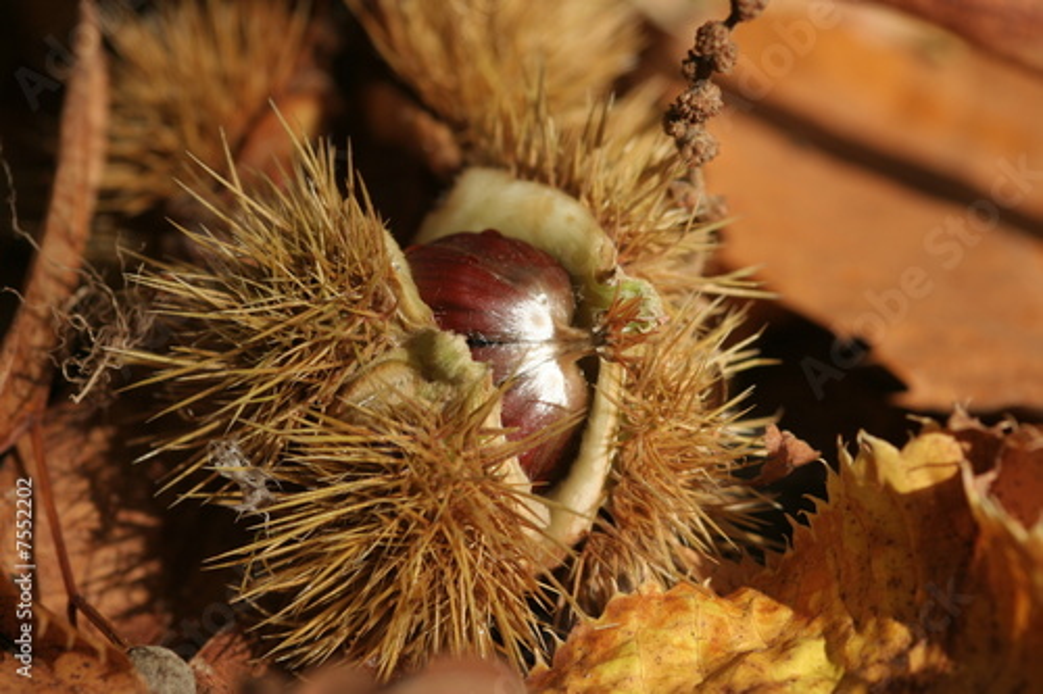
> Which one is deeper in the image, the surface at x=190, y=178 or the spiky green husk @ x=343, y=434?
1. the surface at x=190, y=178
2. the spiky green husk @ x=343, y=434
1
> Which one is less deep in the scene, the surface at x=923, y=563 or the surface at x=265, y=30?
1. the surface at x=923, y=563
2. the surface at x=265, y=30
1
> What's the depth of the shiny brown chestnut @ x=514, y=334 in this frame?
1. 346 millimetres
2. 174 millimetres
2
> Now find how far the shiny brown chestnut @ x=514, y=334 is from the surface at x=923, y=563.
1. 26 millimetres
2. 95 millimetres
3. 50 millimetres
3
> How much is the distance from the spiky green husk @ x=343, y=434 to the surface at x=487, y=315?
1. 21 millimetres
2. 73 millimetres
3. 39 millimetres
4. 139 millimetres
1
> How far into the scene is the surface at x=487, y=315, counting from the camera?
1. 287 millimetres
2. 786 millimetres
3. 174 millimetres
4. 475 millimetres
3
